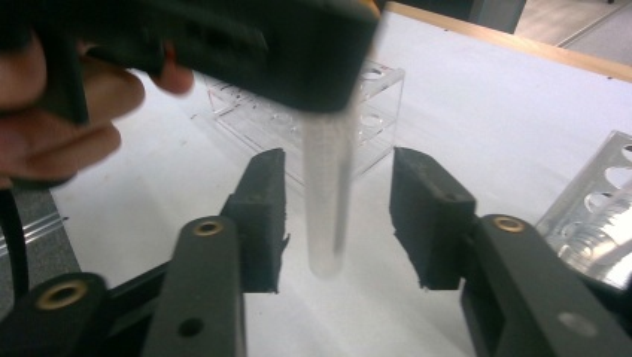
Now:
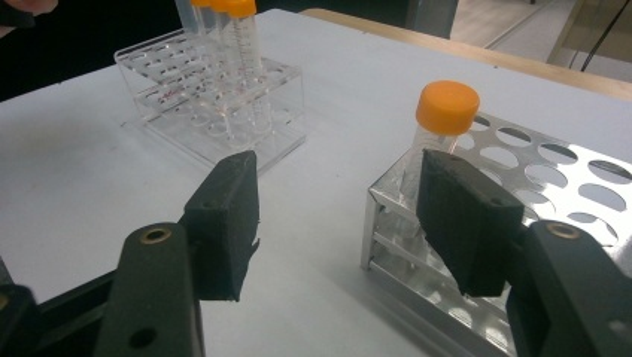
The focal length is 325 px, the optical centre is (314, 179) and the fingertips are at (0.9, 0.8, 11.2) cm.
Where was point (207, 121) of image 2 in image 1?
[289, 123]
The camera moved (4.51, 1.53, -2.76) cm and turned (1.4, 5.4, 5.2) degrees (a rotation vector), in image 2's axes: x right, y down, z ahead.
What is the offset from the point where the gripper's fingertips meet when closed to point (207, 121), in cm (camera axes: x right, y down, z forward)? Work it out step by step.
Same point in image 1: (289, 123)
Lens distortion: small
Without the rotation = (289, 123) rotated by (-1.4, -5.4, -5.2) degrees = (253, 134)
Shift in x = 253 − 207 = 46 px
Pixels from centre = 253 − 314 = -61 px
Depth = (focal length × move right − pixels from centre × move ahead) ÷ shift = (325 × 4.51 − (-61) × (-2.76)) ÷ 46 = (1465.75 − 168.36) ÷ 46 = 1297.39 ÷ 46 = 28.2 cm
Right of the camera = (x − centre x) × depth ÷ focal length = (207 − 314) × 28.2 ÷ 325 = -9.3 cm
Down from the camera = (y − centre y) × depth ÷ focal length = (121 − 179) × 28.2 ÷ 325 = -5.0 cm
From the fingertips = (right, down, depth) − fingertips = (-9.3, -5.0, 28.2) − (0.9, 0.8, 11.2) = (-10.2, -5.8, 17.0) cm
Would closing now pinch that exact spot? no
